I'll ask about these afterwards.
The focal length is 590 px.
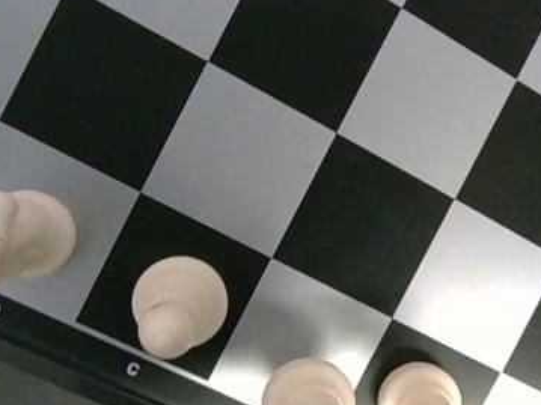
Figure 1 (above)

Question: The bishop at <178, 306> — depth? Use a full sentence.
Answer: Seen from the camera, the bishop at <178, 306> lies at a depth of 0.104 metres.

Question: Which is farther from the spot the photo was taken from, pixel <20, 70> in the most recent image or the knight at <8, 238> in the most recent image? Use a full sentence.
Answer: Of pixel <20, 70> in the most recent image and the knight at <8, 238> in the most recent image, the one with the larger depth is pixel <20, 70> in the most recent image.

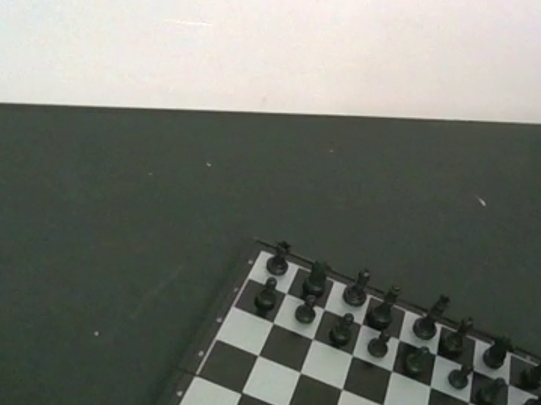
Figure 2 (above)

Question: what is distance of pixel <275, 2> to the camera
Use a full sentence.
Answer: Pixel <275, 2> is at a depth of 0.595 metres.

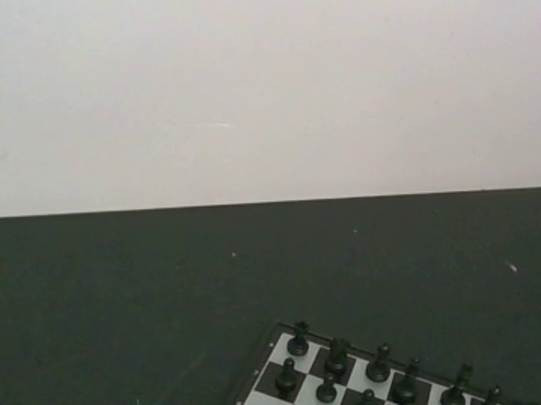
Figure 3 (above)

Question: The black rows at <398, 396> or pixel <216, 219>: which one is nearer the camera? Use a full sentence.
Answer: Looking at the black rows at <398, 396> and pixel <216, 219>, the camera sits closer to the black rows at <398, 396>.

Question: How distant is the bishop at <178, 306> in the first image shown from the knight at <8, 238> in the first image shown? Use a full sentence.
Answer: The direct distance between the knight at <8, 238> in the first image shown and the bishop at <178, 306> in the first image shown works out to 0.031 metres.

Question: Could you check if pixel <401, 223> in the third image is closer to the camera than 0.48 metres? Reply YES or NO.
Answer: NO

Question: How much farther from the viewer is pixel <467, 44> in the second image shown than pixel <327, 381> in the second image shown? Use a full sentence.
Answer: Relative to the camera, pixel <467, 44> in the second image shown is deeper than pixel <327, 381> in the second image shown by 0.295 metres.

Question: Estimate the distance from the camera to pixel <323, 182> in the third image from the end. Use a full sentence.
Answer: The z-distance from the camera to pixel <323, 182> in the third image from the end is 0.133 metres.

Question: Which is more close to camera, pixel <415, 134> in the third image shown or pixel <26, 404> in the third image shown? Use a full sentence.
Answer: Between pixel <415, 134> in the third image shown and pixel <26, 404> in the third image shown, the one closer to the camera is pixel <26, 404> in the third image shown.

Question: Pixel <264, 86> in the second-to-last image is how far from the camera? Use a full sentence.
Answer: The z-distance from the camera to pixel <264, 86> in the second-to-last image is 0.659 metres.

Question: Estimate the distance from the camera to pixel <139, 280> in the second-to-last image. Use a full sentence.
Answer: Measured from the camera, pixel <139, 280> in the second-to-last image is 0.453 metres away.

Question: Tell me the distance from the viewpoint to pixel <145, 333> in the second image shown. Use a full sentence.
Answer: The picture puts pixel <145, 333> in the second image shown at a depth of 0.420 metres.

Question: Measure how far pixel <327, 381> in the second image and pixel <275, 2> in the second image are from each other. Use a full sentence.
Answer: A straight line from pixel <327, 381> in the second image to pixel <275, 2> in the second image would be 0.374 metres long.

